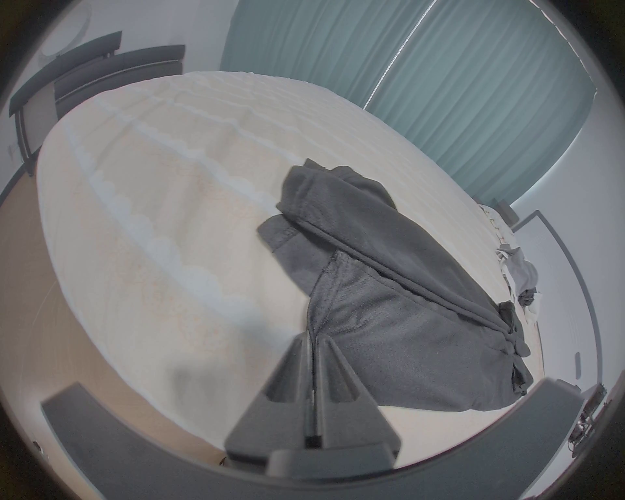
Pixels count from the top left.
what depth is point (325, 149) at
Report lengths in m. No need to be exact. 0.22 m
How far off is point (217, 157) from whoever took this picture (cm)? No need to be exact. 13 cm
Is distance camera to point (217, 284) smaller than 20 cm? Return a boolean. true
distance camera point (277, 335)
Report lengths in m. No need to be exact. 0.08 m
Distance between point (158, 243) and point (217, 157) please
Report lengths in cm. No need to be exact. 10 cm
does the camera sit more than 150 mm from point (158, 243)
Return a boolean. false
